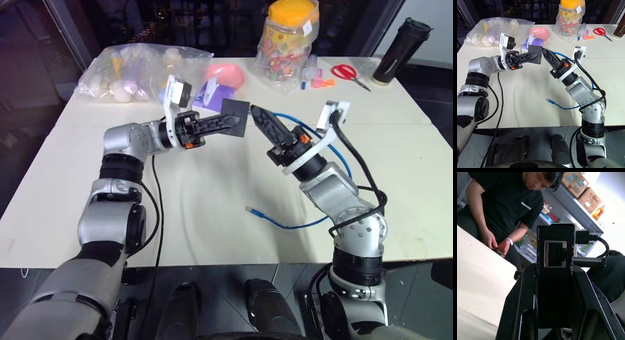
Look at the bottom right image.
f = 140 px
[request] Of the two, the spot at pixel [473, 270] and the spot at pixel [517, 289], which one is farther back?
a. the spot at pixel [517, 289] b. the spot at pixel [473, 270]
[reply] b
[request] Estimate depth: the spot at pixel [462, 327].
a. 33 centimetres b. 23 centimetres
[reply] b
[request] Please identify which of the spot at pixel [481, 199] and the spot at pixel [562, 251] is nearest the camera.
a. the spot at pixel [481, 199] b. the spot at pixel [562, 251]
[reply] b
